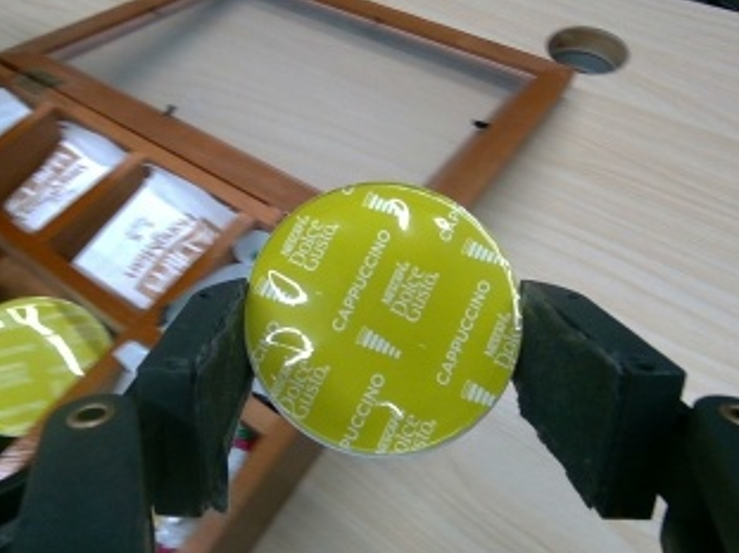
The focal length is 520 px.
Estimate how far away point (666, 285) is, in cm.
23.4
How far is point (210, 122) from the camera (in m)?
0.306
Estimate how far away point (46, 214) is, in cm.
22.7
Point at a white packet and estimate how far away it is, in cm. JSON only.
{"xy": [172, 219], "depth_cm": 21.6}
